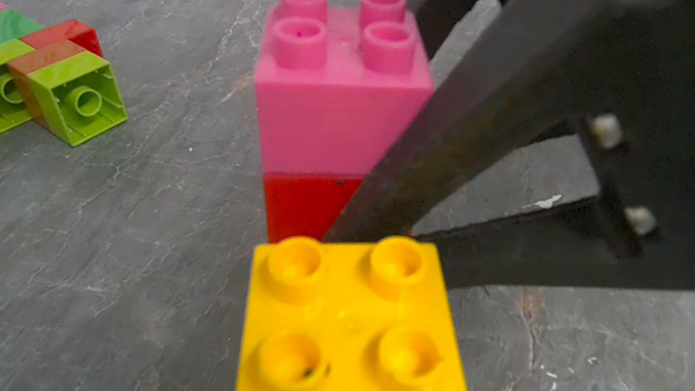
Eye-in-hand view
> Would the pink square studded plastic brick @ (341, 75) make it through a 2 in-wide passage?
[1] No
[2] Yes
[2]
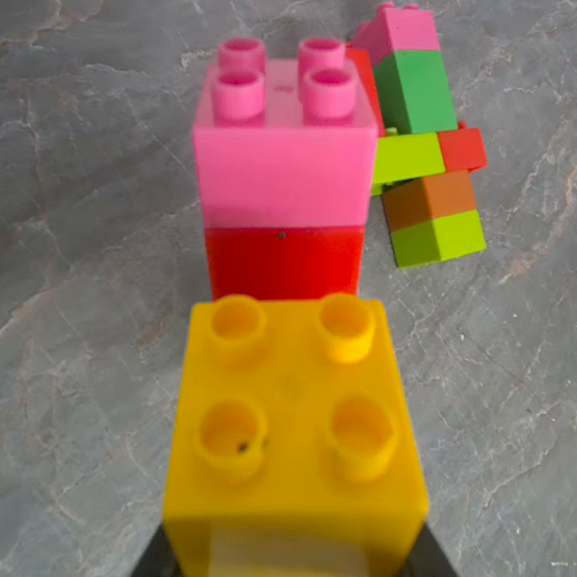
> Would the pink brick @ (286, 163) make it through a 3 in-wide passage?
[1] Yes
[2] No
[1]
